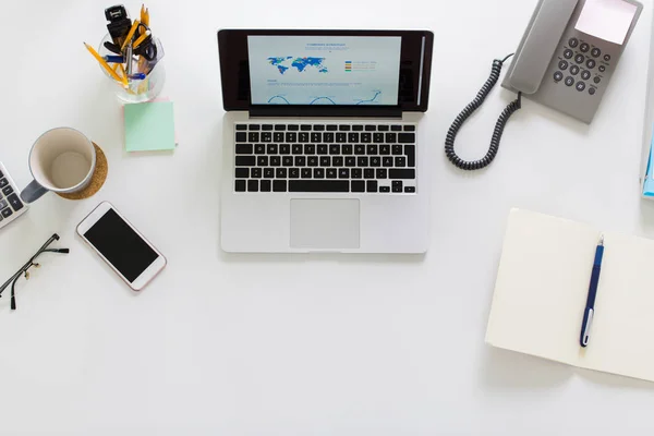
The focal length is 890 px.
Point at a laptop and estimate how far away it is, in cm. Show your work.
Pixel: (325, 141)
Edge pixels: (321, 32), (327, 252)
Size in pixels = √((327 - 321)² + (252 - 32)²) = 220 px
Real size ≈ 31.6 cm
Distance = focal length × real size / size in pixels = 890 × 31.6 / 220 = 127.8 cm
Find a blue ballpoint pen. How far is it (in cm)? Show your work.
Pixel: (592, 295)
Edge pixels: (583, 347), (602, 235)
Size in pixels = √((602 - 583)² + (347 - 235)²) = 114 px
Real size ≈ 15.7 cm
Distance = focal length × real size / size in pixels = 890 × 15.7 / 114 = 122.6 cm
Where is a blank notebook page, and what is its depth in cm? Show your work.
Pixel: (542, 286)
Edge pixels: (532, 354), (552, 217)
Size in pixels = √((552 - 532)² + (354 - 217)²) = 138 px
Real size ≈ 19.6 cm
Distance = focal length × real size / size in pixels = 890 × 19.6 / 138 = 126.4 cm
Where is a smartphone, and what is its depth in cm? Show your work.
Pixel: (121, 245)
Edge pixels: (88, 214), (153, 278)
Size in pixels = √((153 - 88)² + (278 - 214)²) = 91 px
Real size ≈ 13.0 cm
Distance = focal length × real size / size in pixels = 890 × 13.0 / 91 = 127.1 cm
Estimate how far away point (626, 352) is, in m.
1.248
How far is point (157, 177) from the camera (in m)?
1.297
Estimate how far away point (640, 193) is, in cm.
128.7
